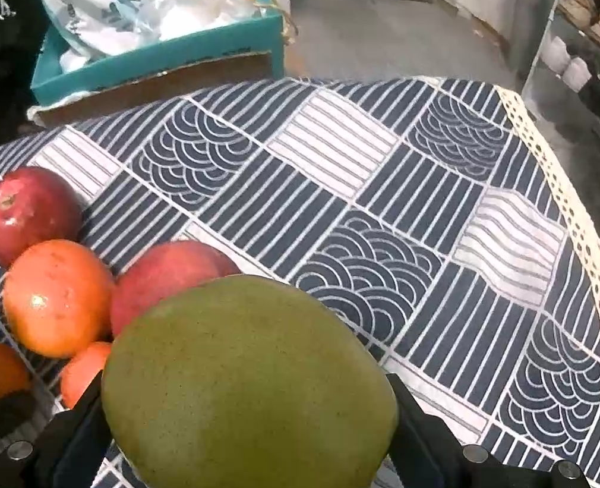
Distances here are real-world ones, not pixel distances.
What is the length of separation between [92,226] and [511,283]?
0.927 ft

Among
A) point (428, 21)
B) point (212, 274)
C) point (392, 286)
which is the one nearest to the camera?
point (212, 274)

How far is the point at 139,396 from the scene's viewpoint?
7.6cm

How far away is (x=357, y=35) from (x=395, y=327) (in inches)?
48.68

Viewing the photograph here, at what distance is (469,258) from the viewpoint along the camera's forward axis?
0.216m

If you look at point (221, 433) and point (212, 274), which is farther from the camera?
point (212, 274)

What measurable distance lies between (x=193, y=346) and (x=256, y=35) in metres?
0.464

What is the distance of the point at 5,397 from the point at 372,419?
6.75 inches

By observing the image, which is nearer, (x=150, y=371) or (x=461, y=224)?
(x=150, y=371)

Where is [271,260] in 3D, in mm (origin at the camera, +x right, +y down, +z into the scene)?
(-17, 10, 222)

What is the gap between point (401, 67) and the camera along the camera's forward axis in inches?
40.43

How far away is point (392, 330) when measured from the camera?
0.197 m

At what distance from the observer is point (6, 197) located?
0.169 meters

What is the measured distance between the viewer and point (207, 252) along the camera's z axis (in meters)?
0.154

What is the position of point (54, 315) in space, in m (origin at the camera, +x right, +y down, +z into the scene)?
(-0.118, 0.033, 0.146)

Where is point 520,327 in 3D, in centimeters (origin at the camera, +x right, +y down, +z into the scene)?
(13.7, 4.6, 19.1)

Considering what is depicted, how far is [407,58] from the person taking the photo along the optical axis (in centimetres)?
106.5

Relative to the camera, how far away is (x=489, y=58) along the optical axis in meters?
1.139

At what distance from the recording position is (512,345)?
0.614ft

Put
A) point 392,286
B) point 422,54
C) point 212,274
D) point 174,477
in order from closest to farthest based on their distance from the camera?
point 174,477 → point 212,274 → point 392,286 → point 422,54

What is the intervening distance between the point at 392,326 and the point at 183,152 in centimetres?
18.5

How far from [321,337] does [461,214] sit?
7.40 inches

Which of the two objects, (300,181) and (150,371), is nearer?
(150,371)
